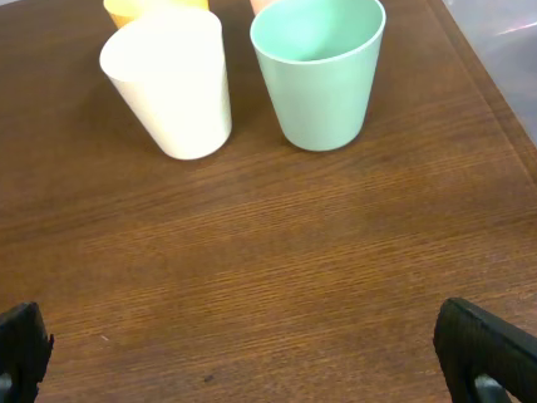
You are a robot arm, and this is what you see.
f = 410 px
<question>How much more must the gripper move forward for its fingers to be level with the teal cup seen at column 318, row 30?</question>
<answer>0.217 meters</answer>
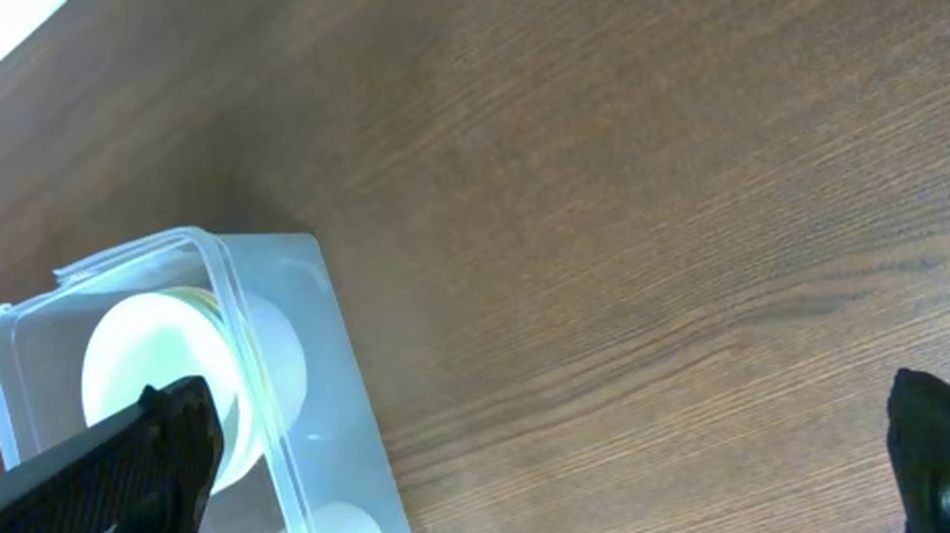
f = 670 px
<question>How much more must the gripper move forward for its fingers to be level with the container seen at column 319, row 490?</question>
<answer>0.163 meters</answer>
